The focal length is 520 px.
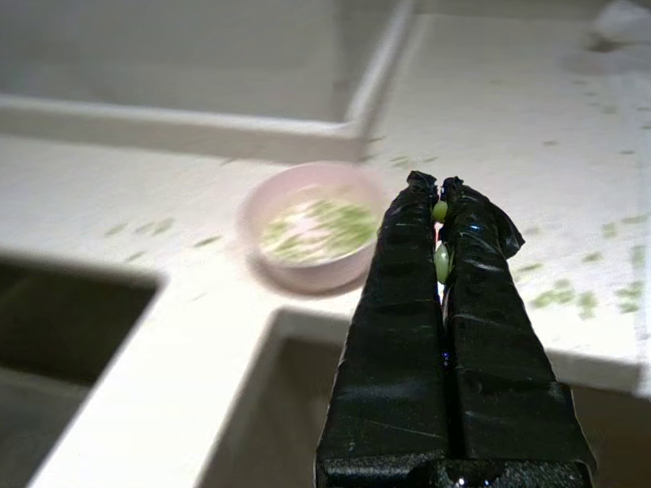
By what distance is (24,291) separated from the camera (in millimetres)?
531

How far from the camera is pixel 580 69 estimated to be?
619 mm

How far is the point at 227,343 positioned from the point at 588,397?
27.4 cm

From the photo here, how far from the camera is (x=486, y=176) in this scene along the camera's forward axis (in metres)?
0.491

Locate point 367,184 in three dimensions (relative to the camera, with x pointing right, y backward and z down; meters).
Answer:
(0.037, -0.443, -0.051)

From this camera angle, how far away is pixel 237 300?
0.418 metres

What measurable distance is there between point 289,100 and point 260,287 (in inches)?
7.47

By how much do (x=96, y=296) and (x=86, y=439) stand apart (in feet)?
0.571

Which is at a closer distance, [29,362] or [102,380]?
[102,380]

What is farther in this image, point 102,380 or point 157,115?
point 157,115

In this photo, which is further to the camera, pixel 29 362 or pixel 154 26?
pixel 29 362

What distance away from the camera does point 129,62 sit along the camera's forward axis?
52.2cm

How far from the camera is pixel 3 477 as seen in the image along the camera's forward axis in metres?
0.579

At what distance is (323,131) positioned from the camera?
1.653 ft

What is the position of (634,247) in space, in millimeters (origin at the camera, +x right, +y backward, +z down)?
(258, -404, 3)

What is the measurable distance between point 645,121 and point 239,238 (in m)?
0.443

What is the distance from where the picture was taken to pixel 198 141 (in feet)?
1.815

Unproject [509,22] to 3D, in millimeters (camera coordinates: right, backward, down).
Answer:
(272, -735, -328)

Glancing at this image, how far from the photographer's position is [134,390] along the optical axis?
37.0 centimetres

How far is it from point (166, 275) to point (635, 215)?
0.409 meters

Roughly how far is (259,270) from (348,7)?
25.6 centimetres
